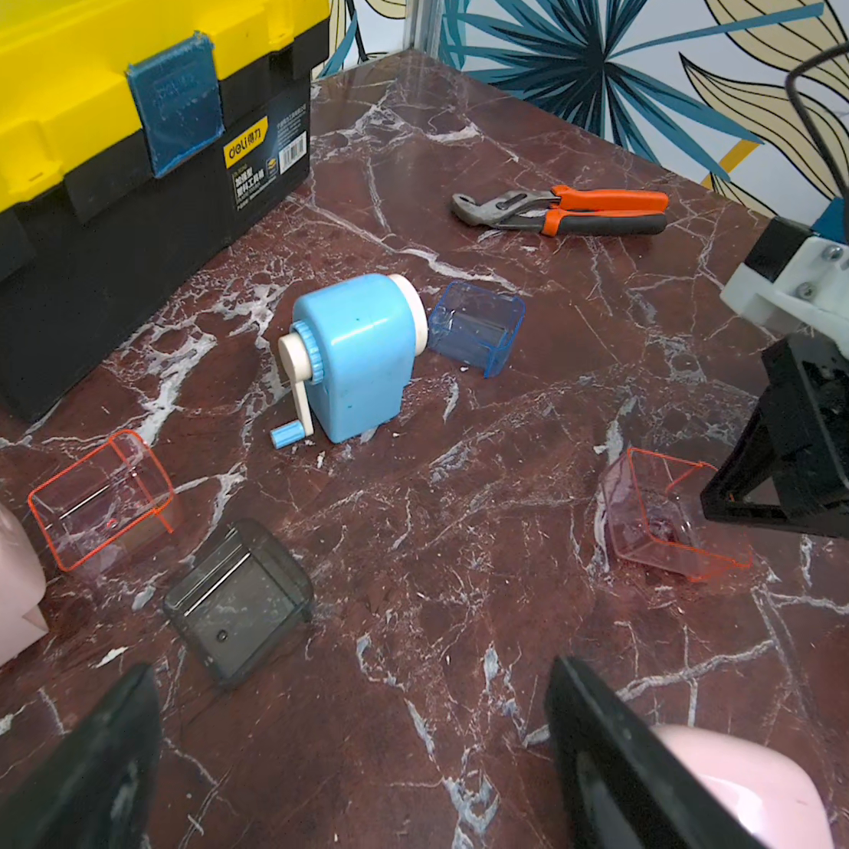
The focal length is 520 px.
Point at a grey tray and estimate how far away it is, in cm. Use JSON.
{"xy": [237, 601], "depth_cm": 26.8}
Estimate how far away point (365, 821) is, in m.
0.218
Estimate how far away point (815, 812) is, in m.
0.162
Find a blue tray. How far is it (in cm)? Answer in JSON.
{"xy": [480, 328], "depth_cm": 39.0}
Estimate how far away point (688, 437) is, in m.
0.343
